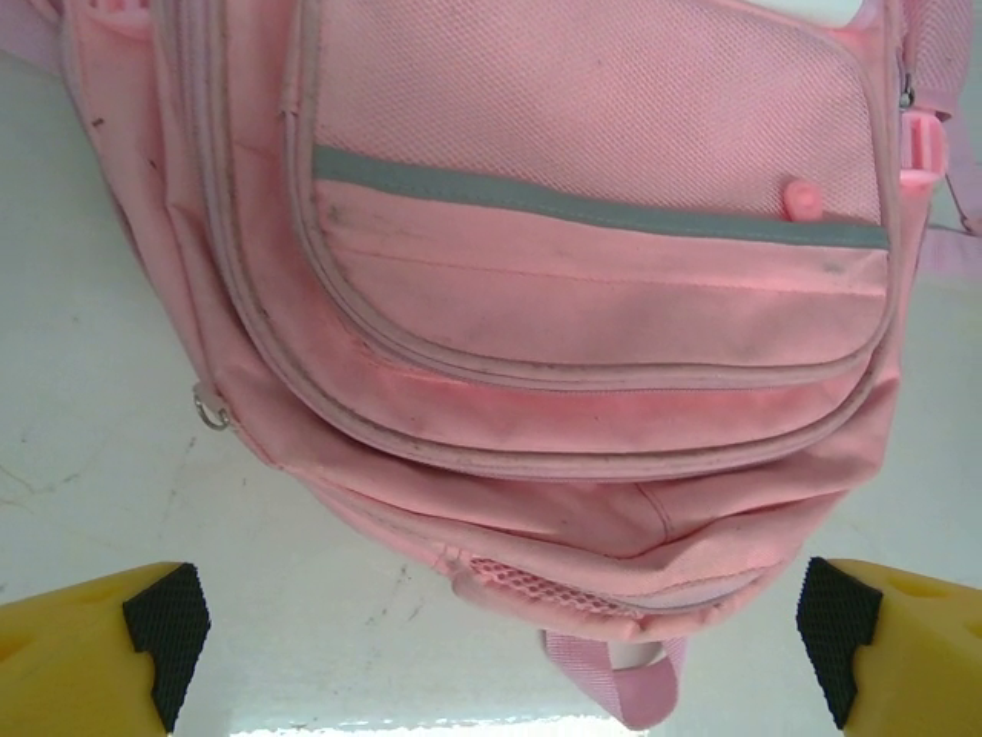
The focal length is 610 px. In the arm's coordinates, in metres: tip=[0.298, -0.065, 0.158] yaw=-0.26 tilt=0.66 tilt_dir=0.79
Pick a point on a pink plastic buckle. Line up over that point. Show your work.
Pink plastic buckle: at (922, 131)
Where the gripper would land: (404, 526)
Gap right in the image ≈ 0.231 m
Gap up in the image ≈ 0.152 m
Image right, in the arm's axes = (cos(yaw), sin(yaw)) = (cos(-0.26), sin(-0.26)) = (0.966, -0.257)
Image up, in the arm's axes = (-sin(yaw), cos(yaw)) = (0.257, 0.966)
Move = gap right * image right + gap up * image up = 0.231 * (0.966, -0.257) + 0.152 * (0.257, 0.966) = (0.262, 0.087) m
Target = tip + move = (0.298, -0.065) + (0.262, 0.087) = (0.560, 0.022) m
Length of the move = sqrt(0.262^2 + 0.087^2) = 0.276 m
Lined up before the move (within 0.02 m)? 0.276 >= 0.02, so no
